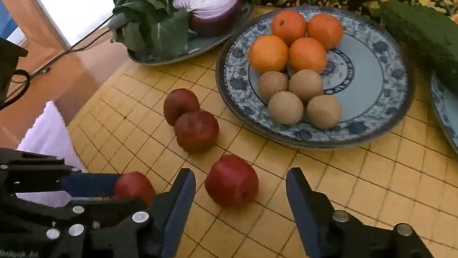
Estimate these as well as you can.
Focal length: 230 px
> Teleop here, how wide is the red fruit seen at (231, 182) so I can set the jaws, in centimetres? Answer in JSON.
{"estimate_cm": 3.0}
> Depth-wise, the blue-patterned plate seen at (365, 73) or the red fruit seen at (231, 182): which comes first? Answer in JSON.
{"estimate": "red fruit"}
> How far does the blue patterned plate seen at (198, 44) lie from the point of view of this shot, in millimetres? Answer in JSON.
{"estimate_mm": 235}
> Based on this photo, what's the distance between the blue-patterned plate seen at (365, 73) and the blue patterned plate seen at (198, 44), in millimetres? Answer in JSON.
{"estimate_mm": 170}
